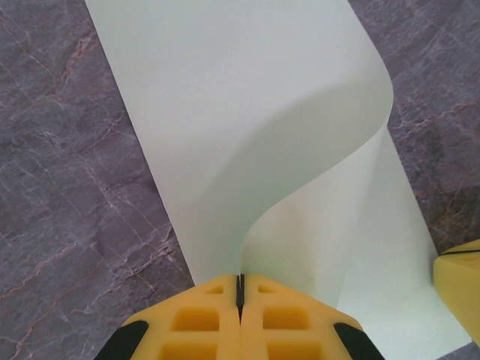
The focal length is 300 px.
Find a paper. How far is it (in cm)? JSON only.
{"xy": [257, 100], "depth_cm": 11.5}
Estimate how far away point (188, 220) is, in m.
0.11
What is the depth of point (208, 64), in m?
0.11
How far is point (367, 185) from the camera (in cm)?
11.8
